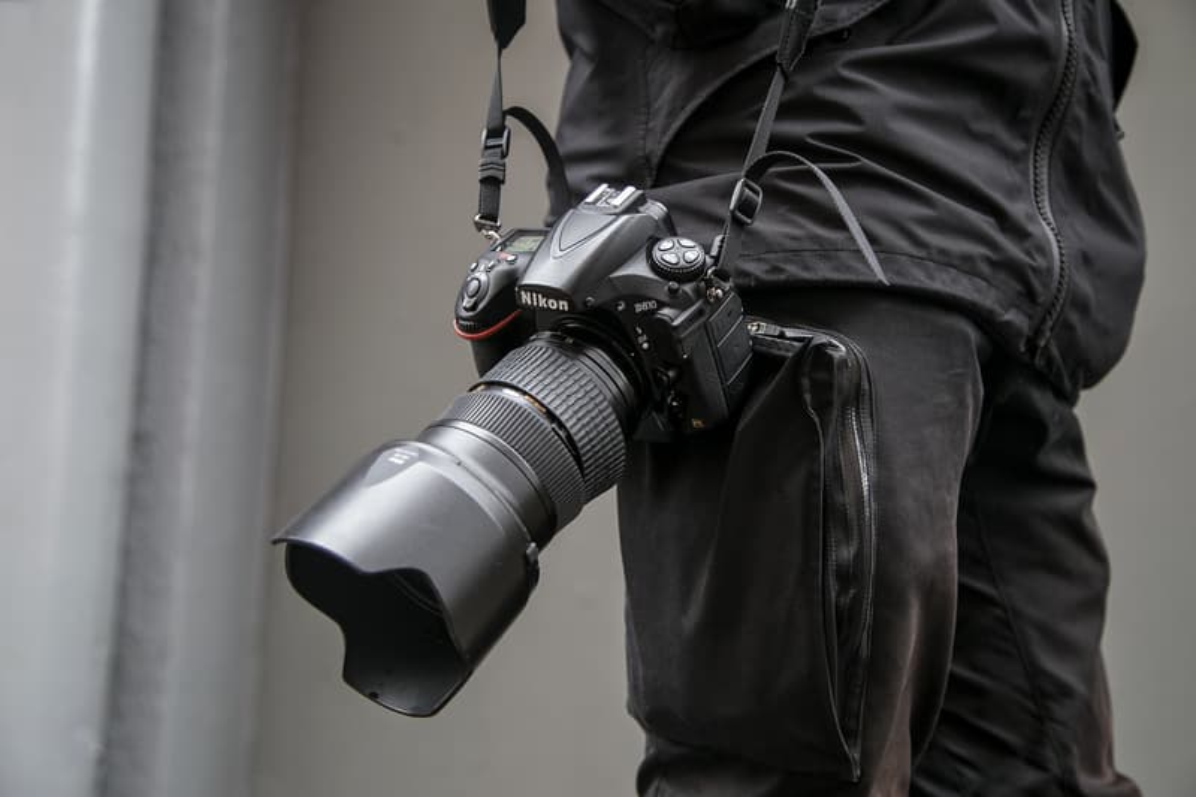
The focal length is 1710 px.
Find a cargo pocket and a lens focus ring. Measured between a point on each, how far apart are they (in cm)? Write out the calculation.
Cargo pocket: pixel (760, 564), depth ≈ 89.1 cm
Lens focus ring: pixel (570, 404), depth ≈ 88.0 cm
Difference across the image ≈ 13.0 cm
Depth difference = 89.1 − 88.0 = 1.1 cm
Straight-line distance = √(difference across the image² + depth difference²) = √(13.0² + 1.1²) = 13.0 cm
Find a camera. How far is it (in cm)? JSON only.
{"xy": [519, 440], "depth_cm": 86.2}
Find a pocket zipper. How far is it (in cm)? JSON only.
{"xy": [860, 516], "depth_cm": 87.3}
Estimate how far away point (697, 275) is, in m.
0.888
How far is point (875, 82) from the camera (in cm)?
91.9
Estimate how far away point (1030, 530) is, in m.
1.059
